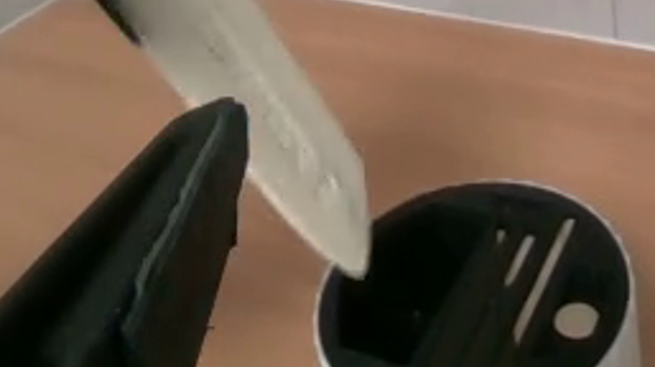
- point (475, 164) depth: 76 cm.
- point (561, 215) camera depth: 40 cm.
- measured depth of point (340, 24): 104 cm.
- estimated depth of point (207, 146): 12 cm.
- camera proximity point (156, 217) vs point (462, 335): Point (156, 217).
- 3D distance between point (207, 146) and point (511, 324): 27 cm.
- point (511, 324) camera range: 36 cm.
